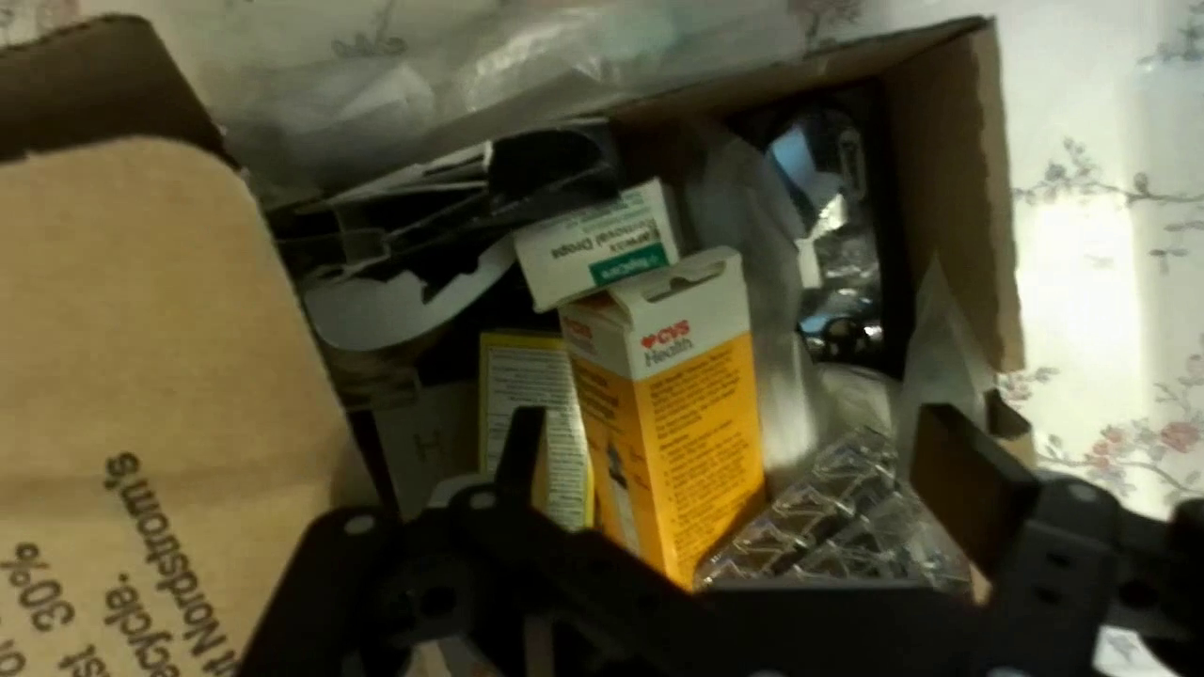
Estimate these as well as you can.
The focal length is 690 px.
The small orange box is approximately 2 inches in width.
